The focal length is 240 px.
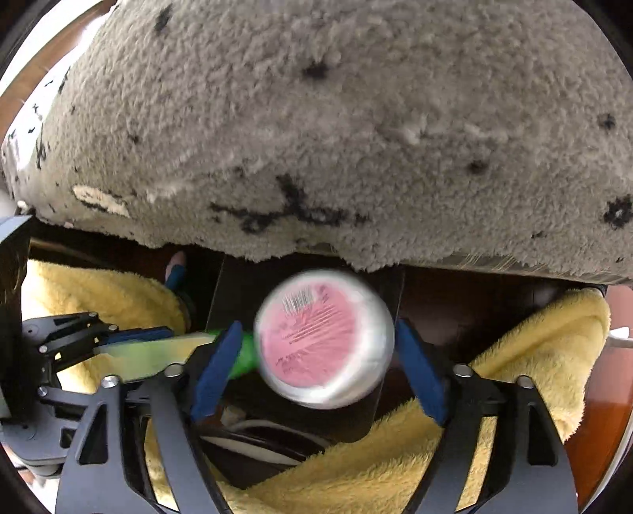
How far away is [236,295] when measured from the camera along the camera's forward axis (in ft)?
0.831

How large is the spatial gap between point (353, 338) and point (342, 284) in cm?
2.6

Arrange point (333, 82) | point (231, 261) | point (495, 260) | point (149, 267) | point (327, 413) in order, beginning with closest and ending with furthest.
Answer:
point (333, 82) < point (495, 260) < point (327, 413) < point (231, 261) < point (149, 267)

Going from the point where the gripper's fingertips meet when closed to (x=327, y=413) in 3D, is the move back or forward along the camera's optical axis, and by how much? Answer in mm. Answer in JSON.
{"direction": "forward", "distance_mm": 70}

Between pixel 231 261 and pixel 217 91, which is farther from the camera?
pixel 231 261

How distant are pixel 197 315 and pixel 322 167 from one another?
40.9cm

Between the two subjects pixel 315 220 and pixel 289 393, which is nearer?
pixel 289 393

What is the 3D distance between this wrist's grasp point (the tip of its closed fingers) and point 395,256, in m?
0.060

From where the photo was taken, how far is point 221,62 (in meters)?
0.055

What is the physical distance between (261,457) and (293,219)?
0.949 ft

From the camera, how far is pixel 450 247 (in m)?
0.126

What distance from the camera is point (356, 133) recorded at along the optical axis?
0.075 metres

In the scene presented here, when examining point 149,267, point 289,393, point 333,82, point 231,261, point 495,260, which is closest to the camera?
point 333,82

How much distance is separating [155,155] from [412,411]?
32.0cm

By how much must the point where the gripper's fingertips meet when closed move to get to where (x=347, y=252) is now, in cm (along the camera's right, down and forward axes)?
(1.8, -4.1, 2.0)

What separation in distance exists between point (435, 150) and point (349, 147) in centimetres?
3.1

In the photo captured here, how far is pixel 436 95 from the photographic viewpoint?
53mm

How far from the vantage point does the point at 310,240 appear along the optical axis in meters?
0.173

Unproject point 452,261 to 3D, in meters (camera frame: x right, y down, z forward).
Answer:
(0.091, 0.001, 0.144)

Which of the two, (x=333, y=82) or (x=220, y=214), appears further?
(x=220, y=214)

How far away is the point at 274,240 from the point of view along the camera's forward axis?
183 millimetres

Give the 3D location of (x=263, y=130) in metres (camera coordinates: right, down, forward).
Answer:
(-0.020, -0.049, 0.081)

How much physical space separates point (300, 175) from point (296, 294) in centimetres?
5.8

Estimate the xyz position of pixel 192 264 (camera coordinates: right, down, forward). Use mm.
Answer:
(-256, 9, 462)

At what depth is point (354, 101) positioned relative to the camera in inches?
2.49

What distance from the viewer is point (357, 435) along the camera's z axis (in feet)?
0.600

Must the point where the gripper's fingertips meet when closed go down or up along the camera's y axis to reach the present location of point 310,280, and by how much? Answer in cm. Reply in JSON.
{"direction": "up", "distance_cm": 2.6}
